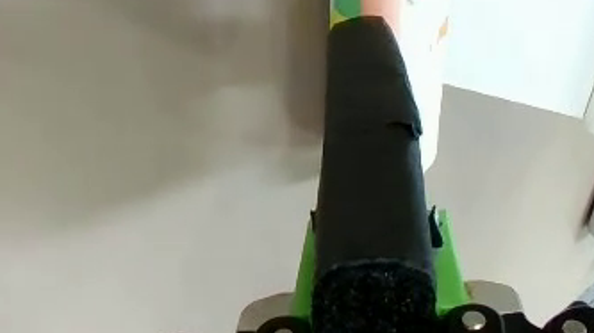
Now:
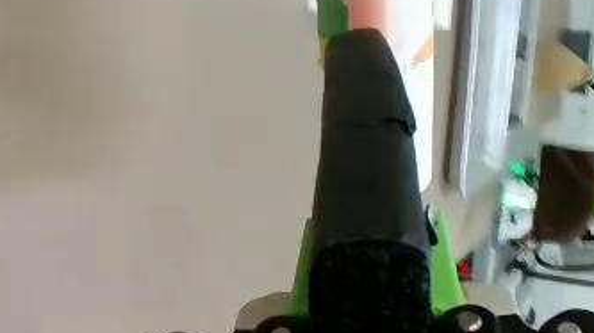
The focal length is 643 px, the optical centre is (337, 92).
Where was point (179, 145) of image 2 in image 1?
[141, 307]
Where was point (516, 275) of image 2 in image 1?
out of view
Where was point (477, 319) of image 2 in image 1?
on the gripper
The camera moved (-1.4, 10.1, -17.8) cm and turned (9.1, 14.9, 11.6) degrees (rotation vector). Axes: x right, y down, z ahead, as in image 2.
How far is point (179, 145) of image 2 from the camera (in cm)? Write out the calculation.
In image 1: (141, 307)
Lens distortion: too large to triangulate
Depth by eye ≈ 36.1 cm
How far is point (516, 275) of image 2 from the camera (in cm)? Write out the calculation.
In image 1: out of view, so can't triangulate
Depth by eye ≈ 275.8 cm
